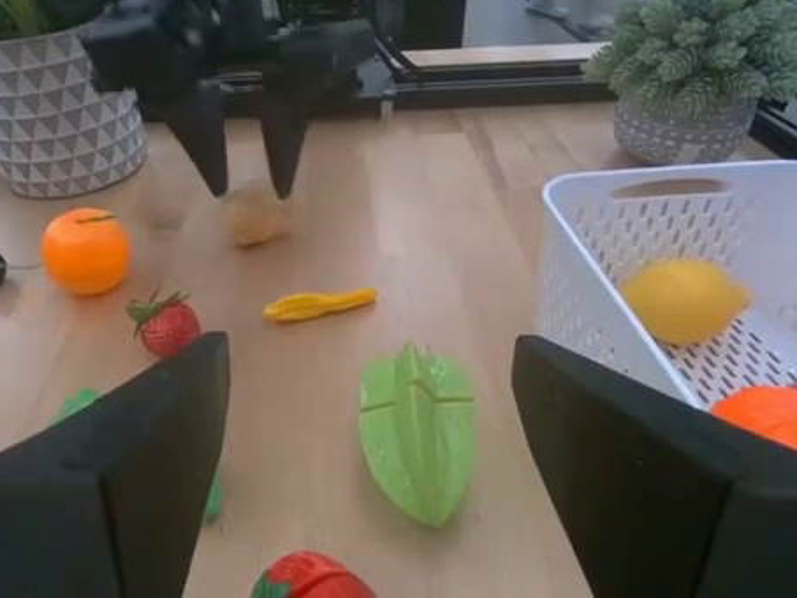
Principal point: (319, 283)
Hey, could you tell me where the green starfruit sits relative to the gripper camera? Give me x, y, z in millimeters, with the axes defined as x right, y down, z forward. (42, 61, 230)
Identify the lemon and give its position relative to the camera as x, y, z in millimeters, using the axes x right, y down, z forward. (180, 9, 280)
